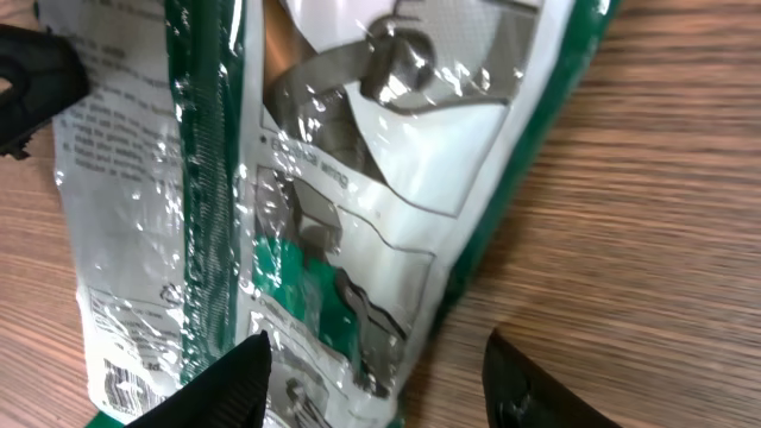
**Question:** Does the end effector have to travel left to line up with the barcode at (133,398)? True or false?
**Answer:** True

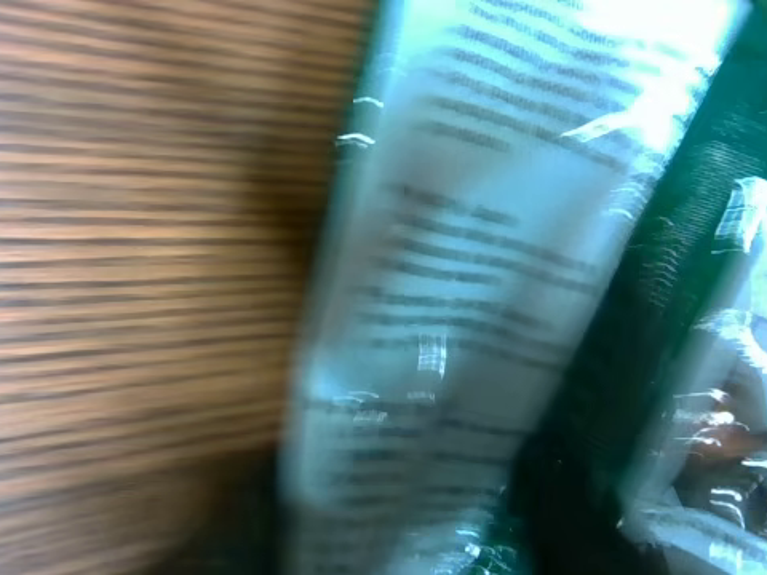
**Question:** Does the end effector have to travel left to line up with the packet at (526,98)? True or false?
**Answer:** False

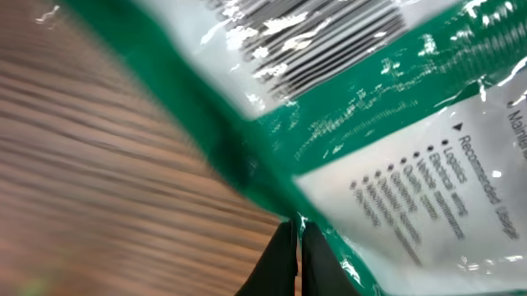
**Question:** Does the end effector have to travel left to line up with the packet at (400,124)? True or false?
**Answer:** False

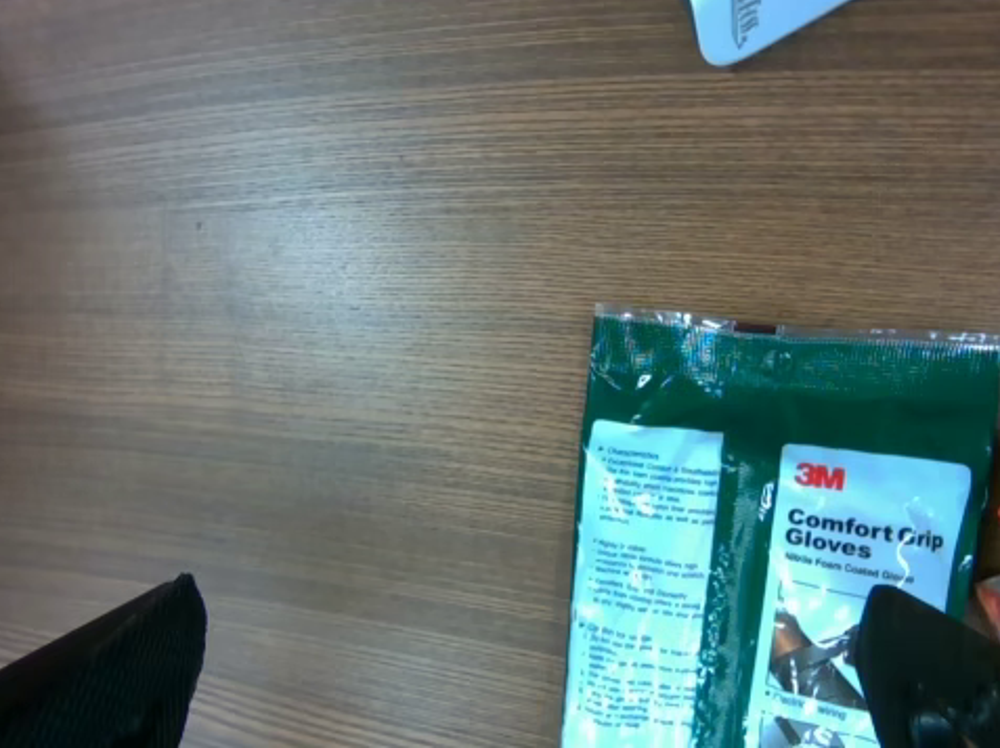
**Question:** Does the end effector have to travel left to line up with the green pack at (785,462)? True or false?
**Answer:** False

